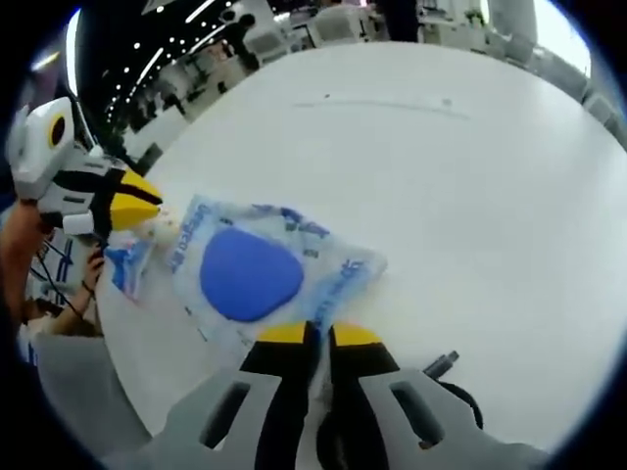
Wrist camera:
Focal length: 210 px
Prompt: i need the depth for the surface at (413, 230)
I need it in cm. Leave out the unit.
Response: 14.9

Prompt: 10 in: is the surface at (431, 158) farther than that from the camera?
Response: No

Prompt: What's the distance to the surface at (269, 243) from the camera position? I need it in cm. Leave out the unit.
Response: 17.1

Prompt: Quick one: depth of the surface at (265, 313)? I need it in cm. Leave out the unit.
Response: 14.0

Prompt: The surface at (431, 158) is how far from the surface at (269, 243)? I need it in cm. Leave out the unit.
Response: 17.7

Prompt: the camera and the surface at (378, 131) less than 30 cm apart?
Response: Yes

